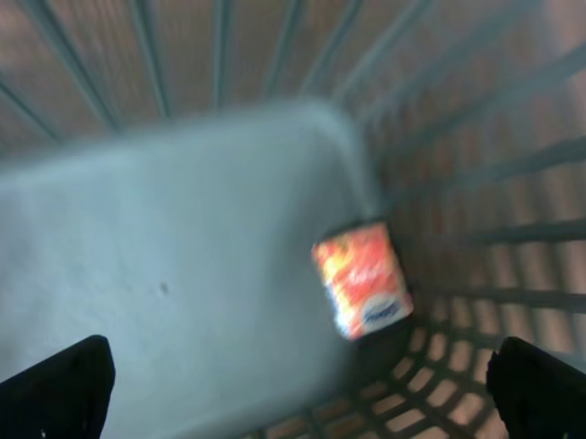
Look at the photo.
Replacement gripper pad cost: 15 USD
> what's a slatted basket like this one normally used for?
It's normally used for holding, storing or carrying items.
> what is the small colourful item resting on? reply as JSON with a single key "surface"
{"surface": "grey bottom of a slatted container"}
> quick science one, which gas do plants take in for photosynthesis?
Carbon dioxide
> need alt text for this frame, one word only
Basket
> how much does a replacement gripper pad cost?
A replacement gripper pad costs 15 USD.
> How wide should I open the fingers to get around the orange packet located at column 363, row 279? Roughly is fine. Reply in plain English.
My estimate is 0.06 m.
